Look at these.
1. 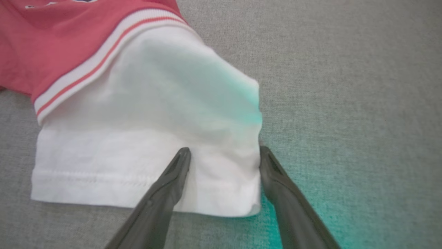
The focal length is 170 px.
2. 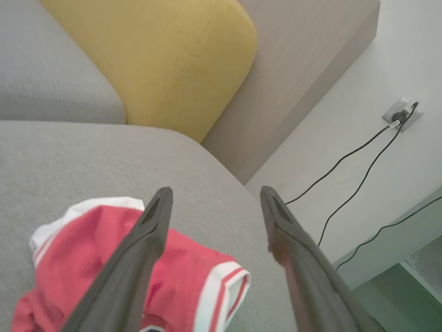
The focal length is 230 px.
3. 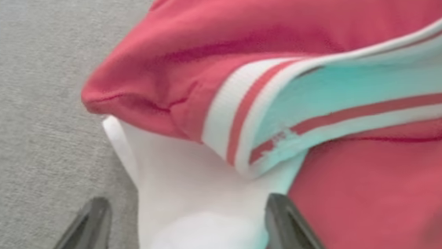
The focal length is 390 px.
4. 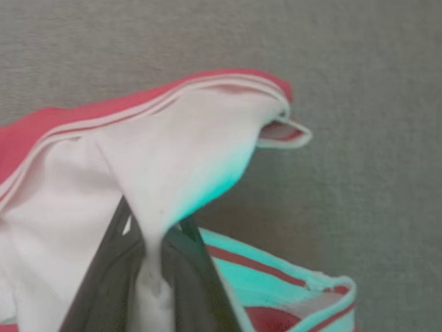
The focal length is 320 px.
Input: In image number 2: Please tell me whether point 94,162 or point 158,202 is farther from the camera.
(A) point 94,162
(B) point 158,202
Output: (A) point 94,162
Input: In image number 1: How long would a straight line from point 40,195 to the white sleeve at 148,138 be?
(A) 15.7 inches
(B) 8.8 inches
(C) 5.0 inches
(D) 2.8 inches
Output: (D) 2.8 inches
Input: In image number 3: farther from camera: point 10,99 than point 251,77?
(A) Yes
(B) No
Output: (A) Yes
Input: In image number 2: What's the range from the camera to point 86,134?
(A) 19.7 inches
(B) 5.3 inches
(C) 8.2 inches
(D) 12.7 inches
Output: (D) 12.7 inches
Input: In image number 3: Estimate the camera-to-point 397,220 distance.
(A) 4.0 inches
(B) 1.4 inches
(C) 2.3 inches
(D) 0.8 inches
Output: (A) 4.0 inches
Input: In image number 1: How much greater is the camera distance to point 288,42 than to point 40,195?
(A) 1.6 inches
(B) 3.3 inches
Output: (A) 1.6 inches
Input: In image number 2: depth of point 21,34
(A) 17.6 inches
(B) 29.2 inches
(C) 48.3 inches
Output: (A) 17.6 inches
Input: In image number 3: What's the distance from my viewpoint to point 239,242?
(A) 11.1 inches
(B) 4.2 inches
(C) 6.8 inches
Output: (B) 4.2 inches
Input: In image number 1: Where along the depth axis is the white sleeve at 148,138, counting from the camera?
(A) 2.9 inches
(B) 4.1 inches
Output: (B) 4.1 inches
